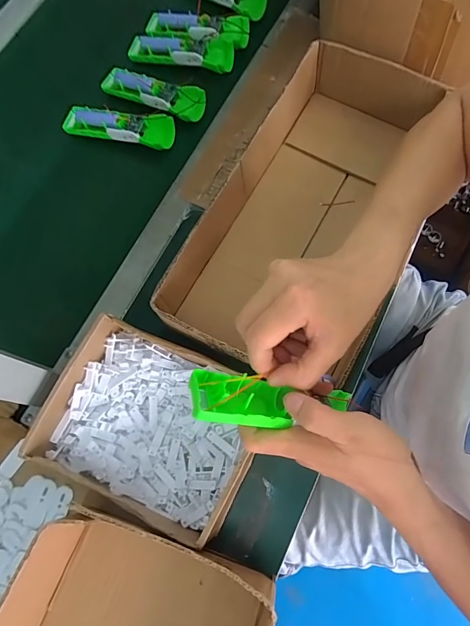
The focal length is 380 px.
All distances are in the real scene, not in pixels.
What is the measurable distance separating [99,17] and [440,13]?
0.499 metres

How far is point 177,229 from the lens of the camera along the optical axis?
0.544 meters

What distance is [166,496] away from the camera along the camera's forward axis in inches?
15.93

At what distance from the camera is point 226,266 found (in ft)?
1.590

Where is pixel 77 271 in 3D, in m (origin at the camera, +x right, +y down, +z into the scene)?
(-0.336, -0.081, 0.910)

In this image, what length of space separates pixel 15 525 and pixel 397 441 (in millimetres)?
402

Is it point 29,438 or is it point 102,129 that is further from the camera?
point 102,129

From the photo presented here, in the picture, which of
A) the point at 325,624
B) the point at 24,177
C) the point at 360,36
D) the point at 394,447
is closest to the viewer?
the point at 394,447

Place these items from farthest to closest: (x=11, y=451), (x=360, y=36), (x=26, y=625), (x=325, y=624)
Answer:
1. (x=325, y=624)
2. (x=360, y=36)
3. (x=11, y=451)
4. (x=26, y=625)

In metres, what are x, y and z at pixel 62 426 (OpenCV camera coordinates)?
(-0.178, 0.125, 0.425)

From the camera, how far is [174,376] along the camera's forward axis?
44.1 centimetres

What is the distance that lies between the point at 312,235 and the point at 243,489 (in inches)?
12.81

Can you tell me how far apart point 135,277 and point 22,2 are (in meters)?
0.528

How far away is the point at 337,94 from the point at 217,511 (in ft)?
1.819

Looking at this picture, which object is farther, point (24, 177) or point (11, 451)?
point (24, 177)

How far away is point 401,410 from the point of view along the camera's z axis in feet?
1.476

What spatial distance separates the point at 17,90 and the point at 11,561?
2.121 feet

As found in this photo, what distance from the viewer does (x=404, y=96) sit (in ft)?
1.647

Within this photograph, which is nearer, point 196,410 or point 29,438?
point 196,410

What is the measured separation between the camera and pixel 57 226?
2.768 ft

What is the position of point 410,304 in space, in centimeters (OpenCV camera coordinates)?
(27.3, -1.1, 55.7)

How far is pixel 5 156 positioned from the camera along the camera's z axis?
72.8 cm

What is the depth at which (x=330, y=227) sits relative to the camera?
1.655 ft
